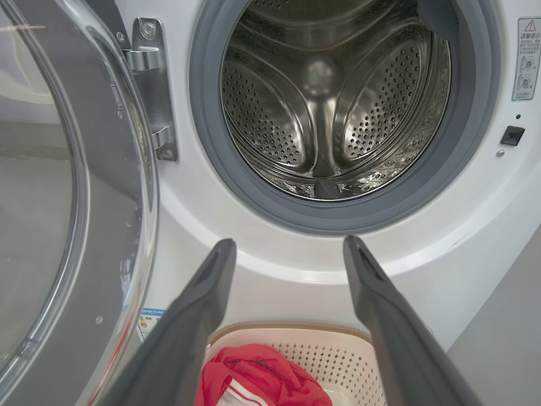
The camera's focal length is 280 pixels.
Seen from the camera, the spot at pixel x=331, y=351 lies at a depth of 44cm.
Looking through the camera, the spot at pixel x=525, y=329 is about 57cm away.
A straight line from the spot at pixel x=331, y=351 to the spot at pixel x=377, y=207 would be 25cm long.
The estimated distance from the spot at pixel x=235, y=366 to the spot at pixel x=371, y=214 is 27cm.
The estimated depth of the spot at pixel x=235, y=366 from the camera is 38cm.
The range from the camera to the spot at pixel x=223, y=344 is 42cm.
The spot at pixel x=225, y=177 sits 33cm from the camera.
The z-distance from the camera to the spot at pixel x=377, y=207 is 35cm.
